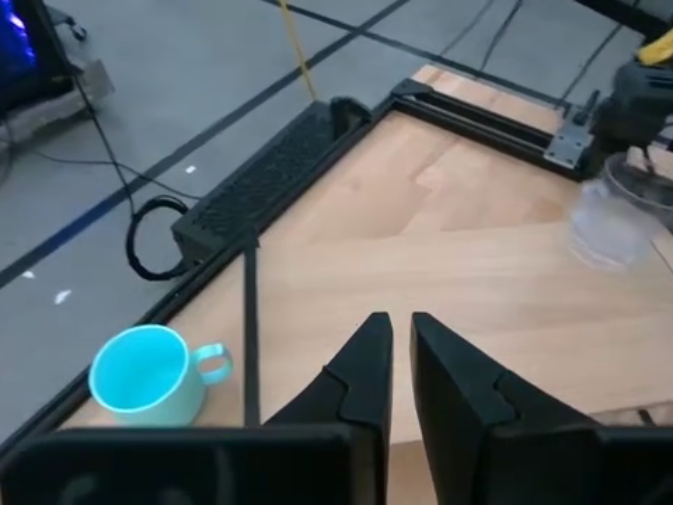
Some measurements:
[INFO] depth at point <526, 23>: 301.5 cm.
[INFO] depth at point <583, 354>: 36.4 cm.
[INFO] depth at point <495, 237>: 44.8 cm.
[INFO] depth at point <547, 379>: 35.1 cm.
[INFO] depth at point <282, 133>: 123.2 cm.
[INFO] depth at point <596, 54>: 275.3 cm.
